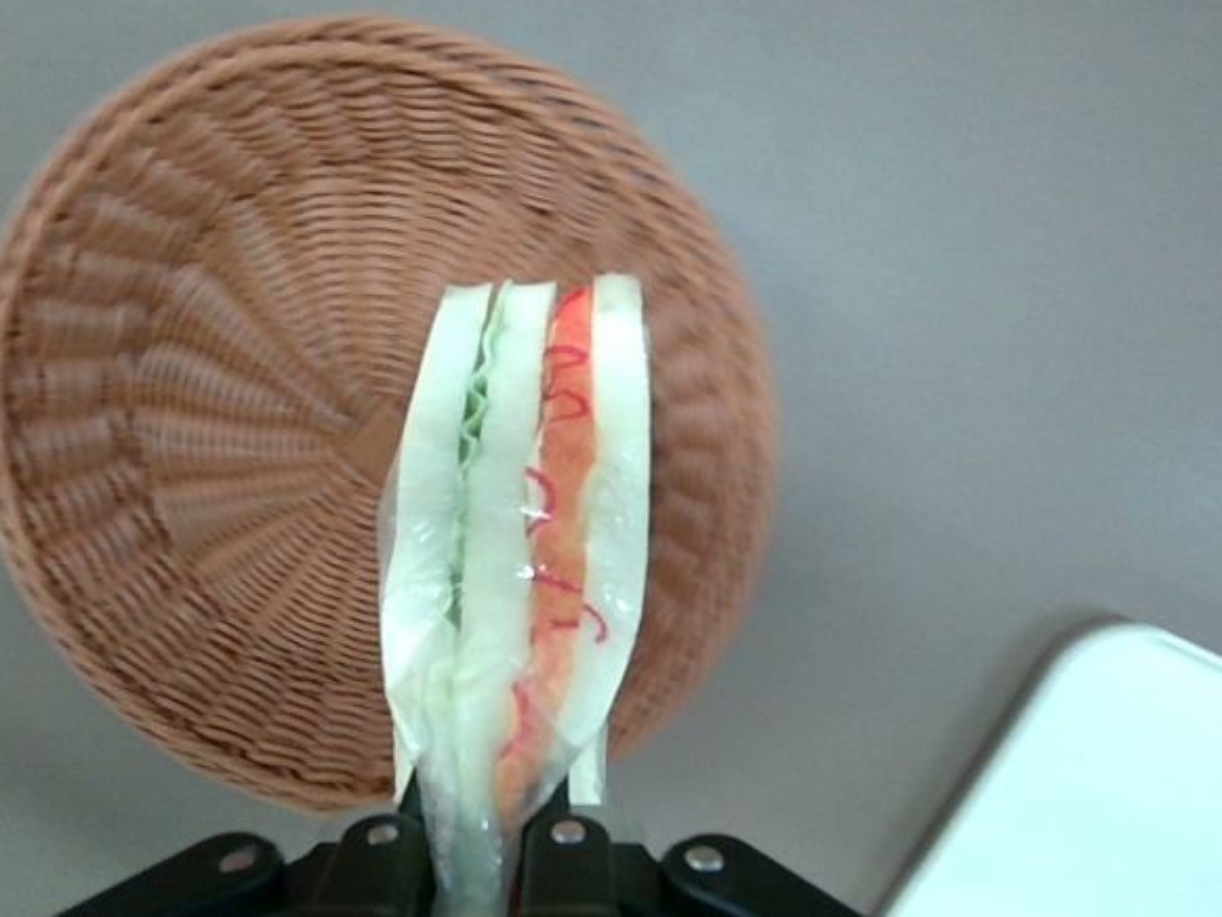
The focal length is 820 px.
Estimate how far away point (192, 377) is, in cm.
33.5
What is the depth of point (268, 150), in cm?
29.7
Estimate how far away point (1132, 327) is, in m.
0.320
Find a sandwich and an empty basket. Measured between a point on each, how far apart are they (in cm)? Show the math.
Sandwich: at (514, 602), depth ≈ 14.3 cm
Empty basket: at (200, 455), depth ≈ 34.1 cm
Difference across the image ≈ 14.8 cm
Depth difference = 34.1 − 14.3 = 19.8 cm
Distance = √(difference across the image² + depth difference²) = √(14.8² + 19.8²) = 24.7 cm
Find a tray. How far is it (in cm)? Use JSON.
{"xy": [1101, 833], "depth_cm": 37.3}
